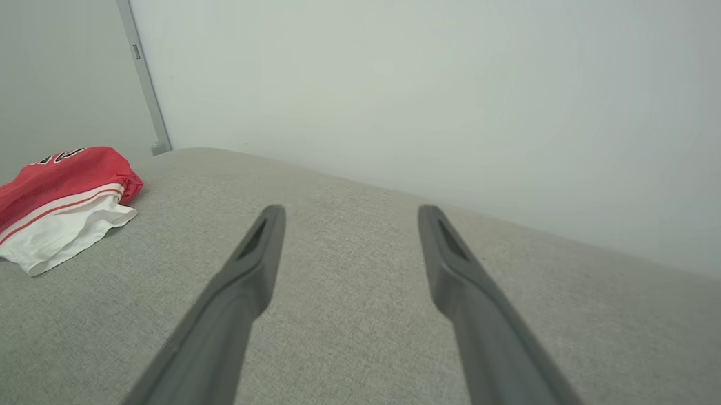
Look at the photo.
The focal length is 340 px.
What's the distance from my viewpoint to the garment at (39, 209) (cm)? 37.9 cm.
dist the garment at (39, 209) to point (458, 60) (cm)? 60.2 cm.
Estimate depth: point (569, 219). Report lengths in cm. 54.5 cm.
